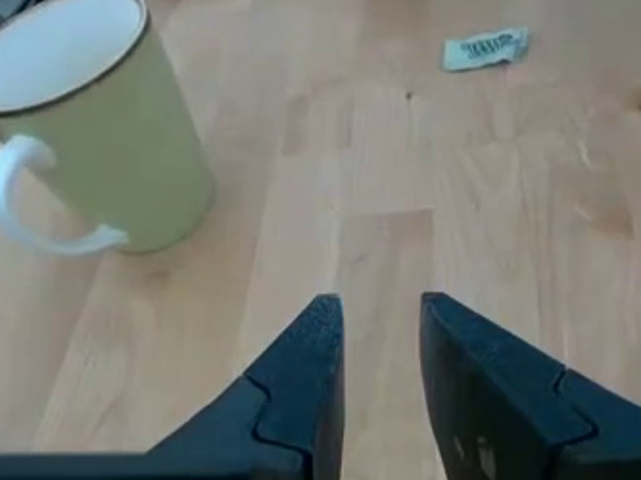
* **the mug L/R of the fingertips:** left
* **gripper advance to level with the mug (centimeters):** 17.8
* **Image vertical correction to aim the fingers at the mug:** up
